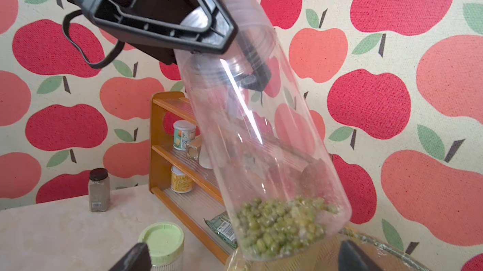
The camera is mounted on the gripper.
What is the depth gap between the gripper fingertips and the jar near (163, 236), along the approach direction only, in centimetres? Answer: 22.9 centimetres ahead.
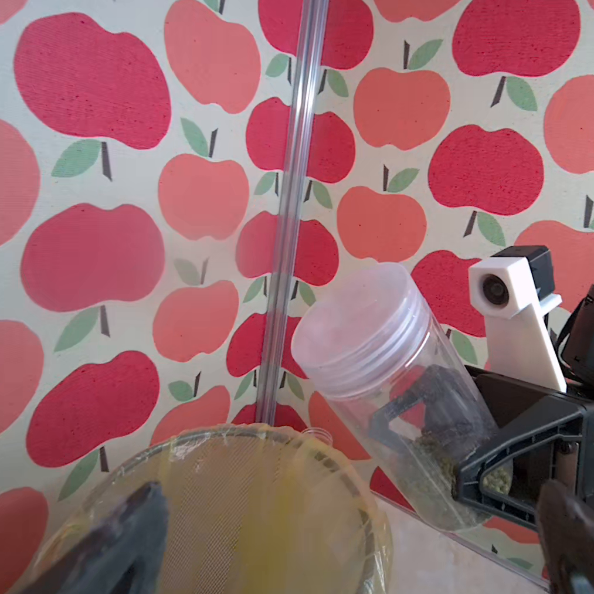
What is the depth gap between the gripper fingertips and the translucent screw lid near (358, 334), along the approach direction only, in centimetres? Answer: 6.8 centimetres ahead.
